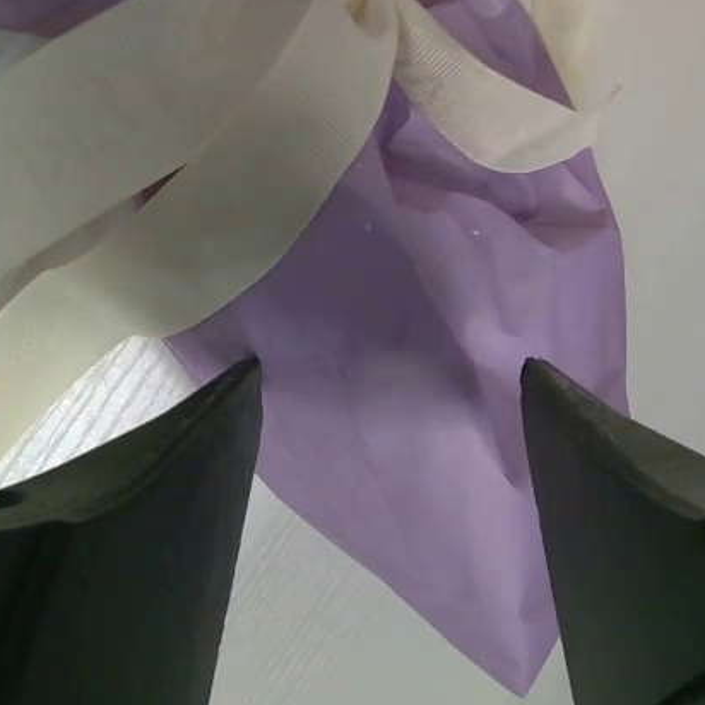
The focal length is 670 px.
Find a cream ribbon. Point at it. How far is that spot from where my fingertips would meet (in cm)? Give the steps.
Where the fingertips would meet: pixel (389, 376), depth: about 14.9 cm
Cream ribbon: pixel (242, 74), depth: about 10.6 cm
Ahead = object depth - fingertip depth = 10.6 - 14.9 = -4.3 cm
Right of the fingertips: about -2.3 cm
Down from the fingertips: about -5.3 cm
Distance = sqrt(ahead^2 + right^2 + down^2) = sqrt((-4.3)^2 + (-2.3)^2 + (-5.3)^2) = 7.2 cm
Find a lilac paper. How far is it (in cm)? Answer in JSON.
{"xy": [438, 271], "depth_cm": 14.6}
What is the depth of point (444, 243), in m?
0.148
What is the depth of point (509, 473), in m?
0.164
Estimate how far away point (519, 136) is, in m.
0.155
